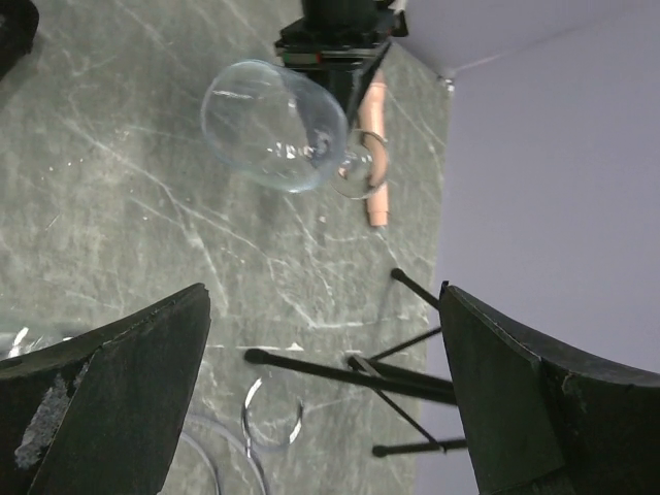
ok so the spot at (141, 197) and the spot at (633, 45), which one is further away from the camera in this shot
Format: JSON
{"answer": "spot at (633, 45)"}
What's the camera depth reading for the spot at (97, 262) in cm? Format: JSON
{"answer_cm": 38.4}
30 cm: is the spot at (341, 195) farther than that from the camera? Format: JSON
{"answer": true}
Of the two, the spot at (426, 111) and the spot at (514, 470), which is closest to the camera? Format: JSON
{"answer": "spot at (514, 470)"}
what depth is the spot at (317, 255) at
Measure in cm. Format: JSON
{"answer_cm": 56.0}
